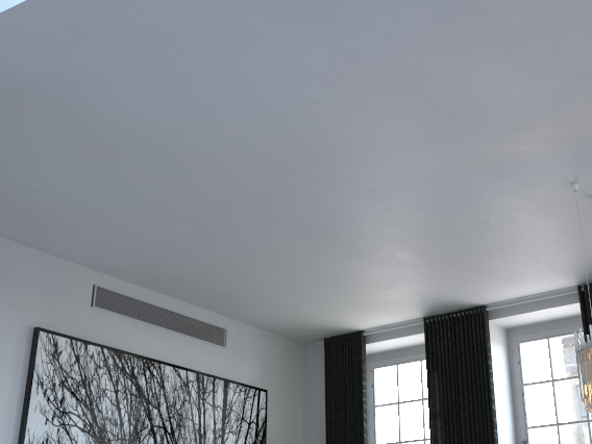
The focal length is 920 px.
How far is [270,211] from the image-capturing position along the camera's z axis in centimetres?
583

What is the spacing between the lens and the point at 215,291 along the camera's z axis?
24.4 ft

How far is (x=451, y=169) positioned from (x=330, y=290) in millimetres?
2410

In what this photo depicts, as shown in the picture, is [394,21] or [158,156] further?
[158,156]

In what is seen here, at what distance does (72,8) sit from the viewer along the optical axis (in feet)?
12.3

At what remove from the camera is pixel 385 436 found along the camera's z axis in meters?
8.59

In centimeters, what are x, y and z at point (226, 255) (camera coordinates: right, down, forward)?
(-49, 24, 663)

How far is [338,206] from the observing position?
575 cm

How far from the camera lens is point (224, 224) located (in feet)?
19.9

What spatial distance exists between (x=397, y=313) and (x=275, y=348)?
51.3 inches

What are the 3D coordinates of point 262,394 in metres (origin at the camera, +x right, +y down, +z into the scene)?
(-0.29, 1.50, 8.28)

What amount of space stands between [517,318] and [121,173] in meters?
3.86

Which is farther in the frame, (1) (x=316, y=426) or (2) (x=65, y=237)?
(1) (x=316, y=426)

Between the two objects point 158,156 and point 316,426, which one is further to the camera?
point 316,426

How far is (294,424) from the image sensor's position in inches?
341

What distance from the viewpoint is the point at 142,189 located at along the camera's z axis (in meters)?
5.52

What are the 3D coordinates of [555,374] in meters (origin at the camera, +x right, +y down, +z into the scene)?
(2.11, 1.24, 7.63)

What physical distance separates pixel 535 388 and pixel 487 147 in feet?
11.2

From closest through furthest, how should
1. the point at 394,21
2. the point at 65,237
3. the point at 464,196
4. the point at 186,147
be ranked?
the point at 394,21
the point at 186,147
the point at 464,196
the point at 65,237

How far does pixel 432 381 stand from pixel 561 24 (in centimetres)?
458

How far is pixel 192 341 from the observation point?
7.71 m

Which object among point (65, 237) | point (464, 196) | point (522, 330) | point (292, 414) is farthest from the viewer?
point (292, 414)

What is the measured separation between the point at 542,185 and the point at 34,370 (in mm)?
3529
